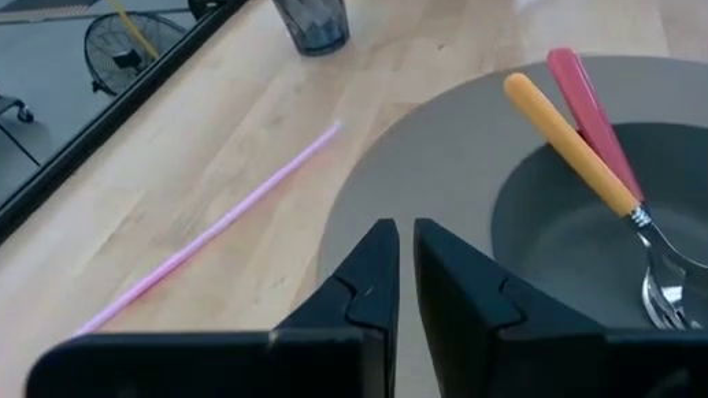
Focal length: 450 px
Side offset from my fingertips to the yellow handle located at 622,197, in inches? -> Right: 5 in
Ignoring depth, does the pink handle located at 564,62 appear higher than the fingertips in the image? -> Yes
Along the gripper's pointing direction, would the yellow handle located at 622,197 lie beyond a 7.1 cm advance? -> Yes
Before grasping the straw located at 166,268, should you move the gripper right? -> No
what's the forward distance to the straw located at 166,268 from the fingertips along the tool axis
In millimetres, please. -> 184 mm
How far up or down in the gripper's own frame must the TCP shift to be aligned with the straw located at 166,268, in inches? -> Down: 5 in
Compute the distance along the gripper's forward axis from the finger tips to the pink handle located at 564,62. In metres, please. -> 0.16 m
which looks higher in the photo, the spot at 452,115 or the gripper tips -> The spot at 452,115
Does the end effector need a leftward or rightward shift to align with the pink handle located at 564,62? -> Right
